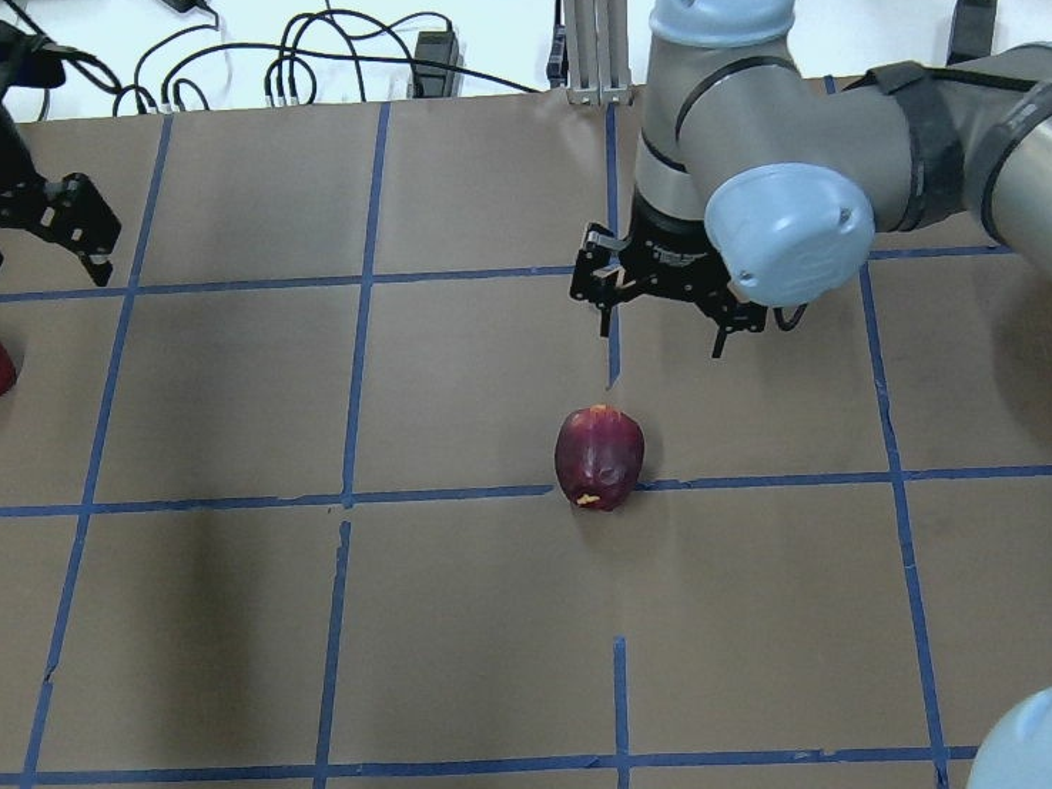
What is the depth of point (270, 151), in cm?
107.9
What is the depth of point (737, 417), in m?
0.909
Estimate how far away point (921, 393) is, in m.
0.906
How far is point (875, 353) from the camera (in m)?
0.927
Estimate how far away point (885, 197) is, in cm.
50.5
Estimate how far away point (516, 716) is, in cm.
80.2
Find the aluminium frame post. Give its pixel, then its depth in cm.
(596, 22), 97.6 cm
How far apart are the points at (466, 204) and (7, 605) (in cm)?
57.4
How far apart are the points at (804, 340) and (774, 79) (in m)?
0.442
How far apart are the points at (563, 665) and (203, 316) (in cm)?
51.0
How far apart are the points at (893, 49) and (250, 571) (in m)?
0.942
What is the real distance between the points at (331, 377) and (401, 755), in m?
0.368
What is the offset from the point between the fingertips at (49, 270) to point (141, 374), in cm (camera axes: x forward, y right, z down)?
14.4, 1.0, 6.6
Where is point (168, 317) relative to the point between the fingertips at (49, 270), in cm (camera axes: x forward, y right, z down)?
17.7, 2.2, 0.5
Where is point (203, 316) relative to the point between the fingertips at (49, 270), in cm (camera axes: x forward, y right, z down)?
17.5, 5.7, 0.4
